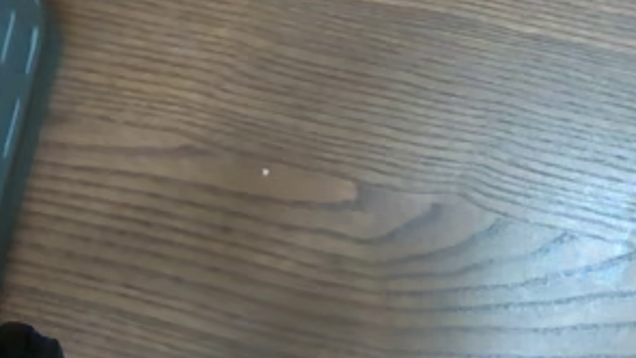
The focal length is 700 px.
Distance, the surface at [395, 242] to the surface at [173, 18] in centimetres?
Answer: 15.5 cm
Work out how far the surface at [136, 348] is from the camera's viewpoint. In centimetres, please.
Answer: 33.8 cm
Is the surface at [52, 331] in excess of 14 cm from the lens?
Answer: yes
